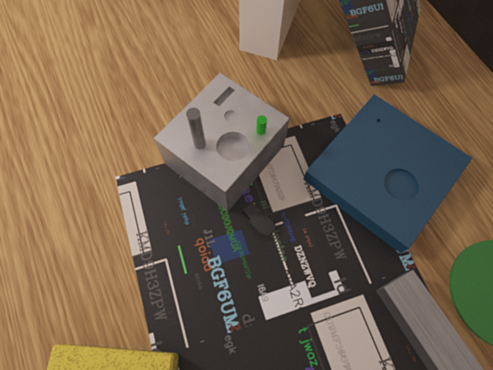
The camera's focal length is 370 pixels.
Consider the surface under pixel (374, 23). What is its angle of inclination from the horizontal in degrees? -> 90 degrees.
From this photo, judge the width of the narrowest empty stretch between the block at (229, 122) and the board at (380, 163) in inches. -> 1.4 inches.
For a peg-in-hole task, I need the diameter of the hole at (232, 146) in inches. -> 1.1 inches.
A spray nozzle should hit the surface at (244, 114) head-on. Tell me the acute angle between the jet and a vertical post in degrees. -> 0 degrees.
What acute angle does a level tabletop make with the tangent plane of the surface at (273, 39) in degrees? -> 90 degrees.
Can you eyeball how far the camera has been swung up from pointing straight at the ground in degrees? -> 23 degrees.
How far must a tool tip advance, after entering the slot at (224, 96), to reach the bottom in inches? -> 0.3 inches.
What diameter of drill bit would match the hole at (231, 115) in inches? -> 0.5 inches.
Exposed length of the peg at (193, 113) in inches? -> 1.8 inches.
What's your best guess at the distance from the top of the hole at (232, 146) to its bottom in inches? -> 0.4 inches.
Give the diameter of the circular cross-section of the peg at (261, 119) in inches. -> 0.3 inches.
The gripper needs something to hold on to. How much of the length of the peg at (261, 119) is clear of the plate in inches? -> 0.7 inches.
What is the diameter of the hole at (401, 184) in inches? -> 1.2 inches.
